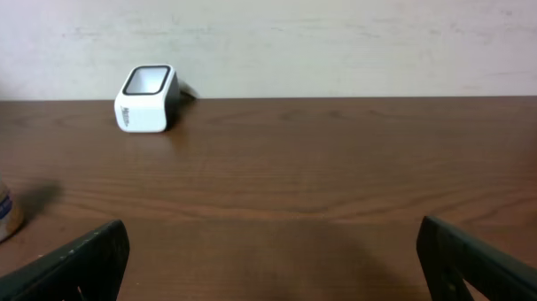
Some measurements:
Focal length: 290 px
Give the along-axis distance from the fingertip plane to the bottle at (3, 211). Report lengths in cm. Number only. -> 16.7
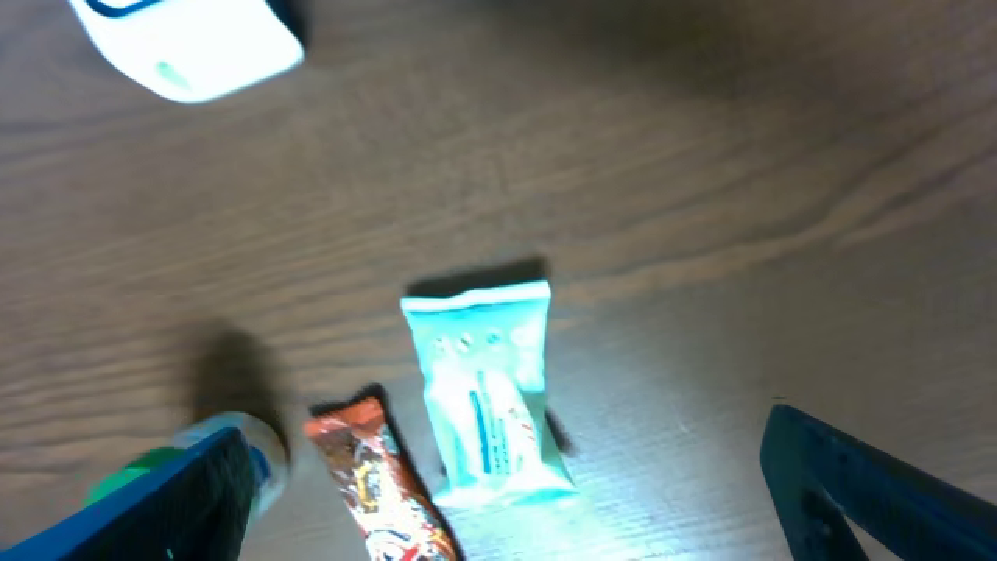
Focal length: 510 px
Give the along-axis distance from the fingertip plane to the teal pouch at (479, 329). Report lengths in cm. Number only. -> 17.2
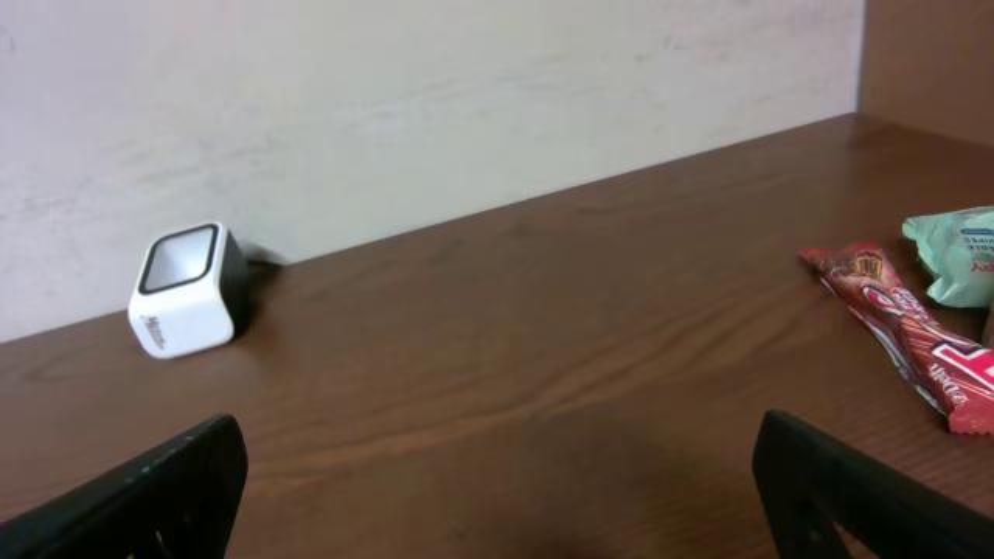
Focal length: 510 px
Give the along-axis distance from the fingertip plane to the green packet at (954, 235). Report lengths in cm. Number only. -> 24.4
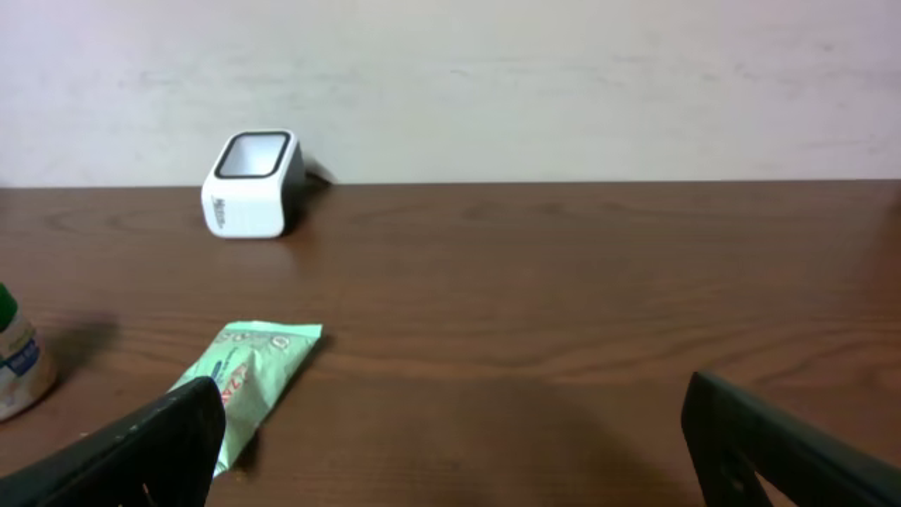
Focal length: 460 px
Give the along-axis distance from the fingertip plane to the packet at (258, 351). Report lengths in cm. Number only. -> 17.4
